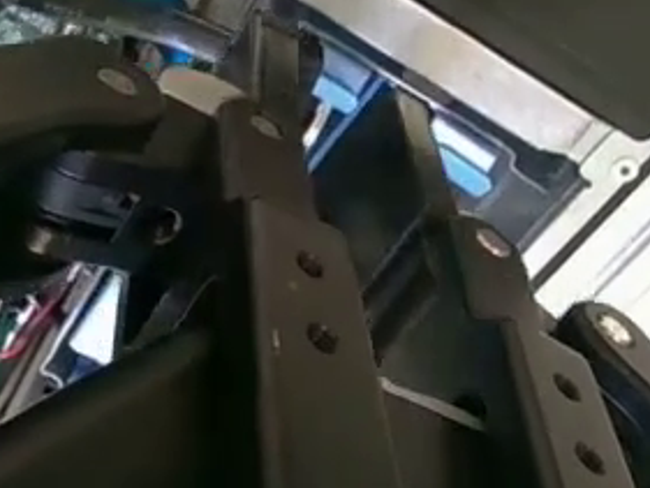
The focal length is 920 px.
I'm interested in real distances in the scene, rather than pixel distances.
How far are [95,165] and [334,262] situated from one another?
0.095 feet

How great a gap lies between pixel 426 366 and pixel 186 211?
34 mm

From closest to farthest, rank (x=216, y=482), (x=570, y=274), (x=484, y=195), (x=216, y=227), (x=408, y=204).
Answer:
(x=216, y=482), (x=216, y=227), (x=408, y=204), (x=484, y=195), (x=570, y=274)

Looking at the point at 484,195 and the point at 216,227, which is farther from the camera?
the point at 484,195

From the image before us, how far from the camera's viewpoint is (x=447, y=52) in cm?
16.0

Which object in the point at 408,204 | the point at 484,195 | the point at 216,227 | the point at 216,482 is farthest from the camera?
the point at 484,195

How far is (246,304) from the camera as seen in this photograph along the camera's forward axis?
87 mm

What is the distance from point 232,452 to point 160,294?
40mm

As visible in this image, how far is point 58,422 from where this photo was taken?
7.4 cm

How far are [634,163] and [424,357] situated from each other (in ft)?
0.256

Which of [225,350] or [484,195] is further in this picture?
[484,195]

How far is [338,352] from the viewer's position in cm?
8.5

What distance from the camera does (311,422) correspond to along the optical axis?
0.076 metres

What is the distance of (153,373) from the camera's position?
8.3cm

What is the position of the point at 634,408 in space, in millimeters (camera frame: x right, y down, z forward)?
(36, 19, 111)

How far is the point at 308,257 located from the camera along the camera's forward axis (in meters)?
0.096

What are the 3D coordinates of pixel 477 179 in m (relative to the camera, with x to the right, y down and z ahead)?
(0.030, -0.013, 0.182)

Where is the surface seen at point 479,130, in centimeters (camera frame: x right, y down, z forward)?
(3.1, -2.3, 18.4)

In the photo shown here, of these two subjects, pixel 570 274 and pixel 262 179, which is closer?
pixel 262 179

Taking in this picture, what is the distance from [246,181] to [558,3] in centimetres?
7.7

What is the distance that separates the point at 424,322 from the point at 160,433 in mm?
45

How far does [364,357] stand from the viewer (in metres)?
0.086

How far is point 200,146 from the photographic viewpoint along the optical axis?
4.45 inches
